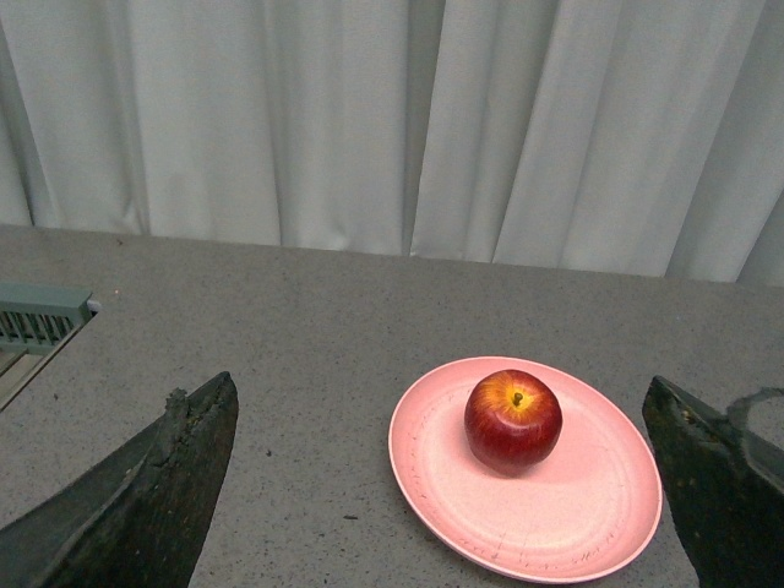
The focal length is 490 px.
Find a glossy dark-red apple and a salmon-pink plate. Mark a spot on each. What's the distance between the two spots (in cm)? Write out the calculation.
Glossy dark-red apple: pixel (512, 410), depth ≈ 38.8 cm
Salmon-pink plate: pixel (570, 521), depth ≈ 38.1 cm
Gap in the image plane ≈ 9.6 cm
Depth gap = 38.8 - 38.1 = 0.7 cm
Distance = √(gap in the image plane² + depth gap²) = √(9.6² + 0.7²) = 9.6 cm
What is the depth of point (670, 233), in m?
0.710
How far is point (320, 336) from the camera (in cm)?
56.9
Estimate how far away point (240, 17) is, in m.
0.581
